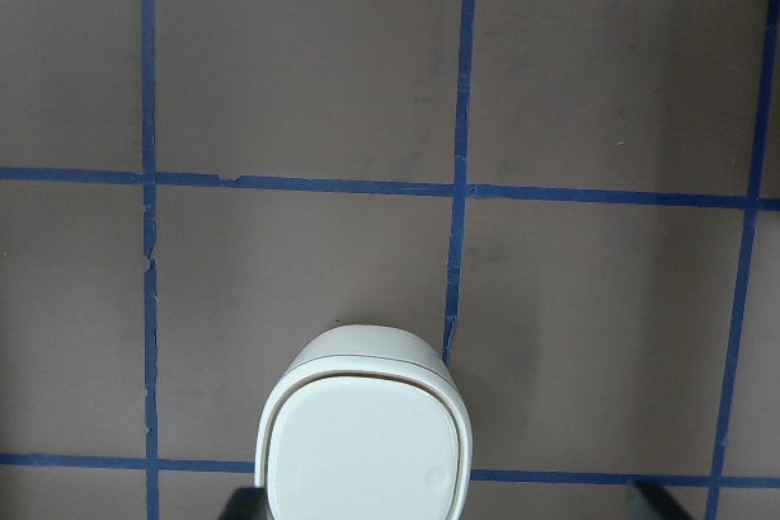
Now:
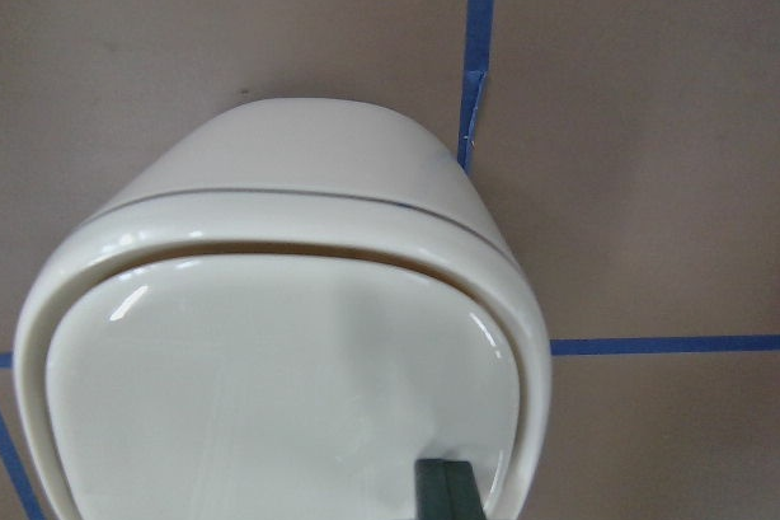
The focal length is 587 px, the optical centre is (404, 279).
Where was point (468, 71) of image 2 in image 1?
[446, 316]
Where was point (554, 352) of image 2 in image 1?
[501, 478]
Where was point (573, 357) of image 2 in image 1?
[513, 483]
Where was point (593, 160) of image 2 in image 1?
[513, 362]
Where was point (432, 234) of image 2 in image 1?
[423, 373]
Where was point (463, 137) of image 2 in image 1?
[445, 348]
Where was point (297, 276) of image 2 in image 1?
[375, 385]
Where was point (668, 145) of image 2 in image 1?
[552, 355]
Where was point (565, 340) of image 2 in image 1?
[508, 470]
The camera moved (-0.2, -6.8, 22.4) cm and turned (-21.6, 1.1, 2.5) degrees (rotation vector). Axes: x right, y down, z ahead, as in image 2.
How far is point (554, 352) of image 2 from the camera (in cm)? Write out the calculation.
Same point in image 1: (501, 478)
Lens distortion: small
Without the rotation = (501, 478) rotated by (21.6, -1.1, -2.5) degrees = (488, 245)
Parallax in y = 245 − 352 = -107 px
Pixels from centre = 245 − 279 = -34 px
Depth = (focal length × move down − pixels from centre × move ahead) ÷ parallax = (587 × (-6.8) − (-34) × 22.4) ÷ (-107) = (-3991.6 − (-761.6)) ÷ (-107) = -3230 ÷ (-107) = 30.2 cm
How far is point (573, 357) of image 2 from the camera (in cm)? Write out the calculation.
Same point in image 1: (513, 483)
Lens distortion: small
Without the rotation = (513, 483) rotated by (21.6, -1.1, -2.5) degrees = (499, 249)
Parallax in y = 249 − 357 = -108 px
Pixels from centre = 249 − 279 = -30 px
Depth = (focal length × move down − pixels from centre × move ahead) ÷ parallax = (587 × (-6.8) − (-30) × 22.4) ÷ (-108) = (-3991.6 − (-672)) ÷ (-108) = -3319.6 ÷ (-108) = 30.7 cm
